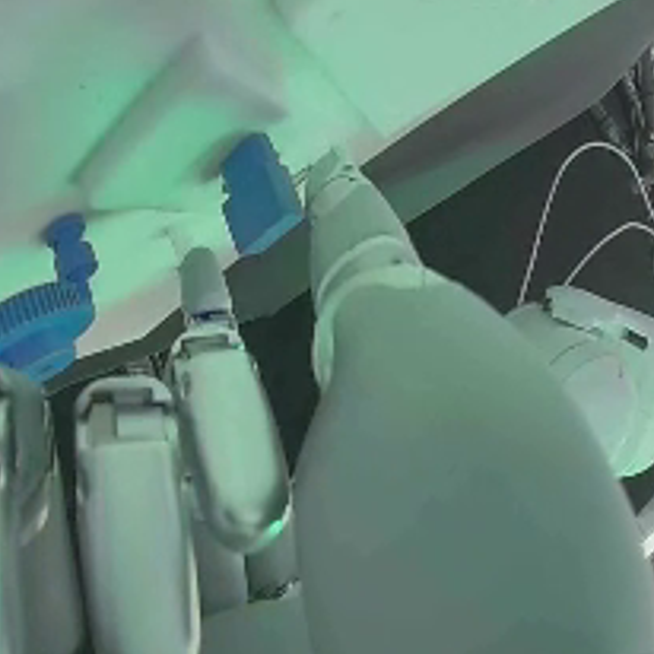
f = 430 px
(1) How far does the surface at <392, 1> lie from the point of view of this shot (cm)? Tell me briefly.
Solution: Measured from the camera, the surface at <392, 1> is 10cm away.
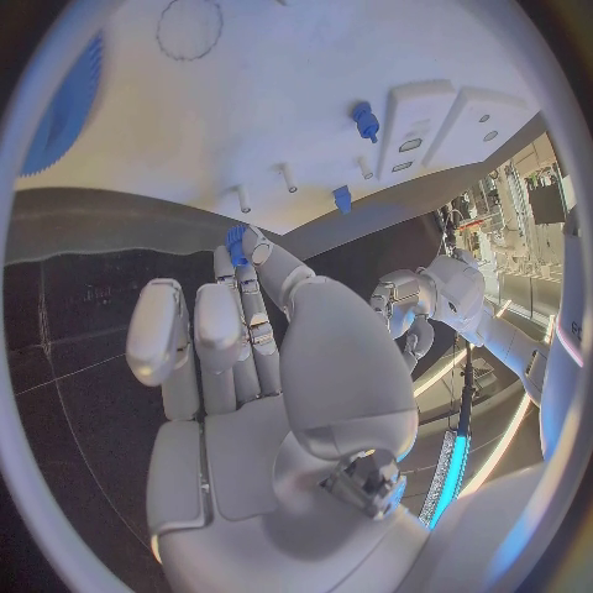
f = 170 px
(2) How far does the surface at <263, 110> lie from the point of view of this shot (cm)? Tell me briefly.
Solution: Measured from the camera, the surface at <263, 110> is 7cm away.
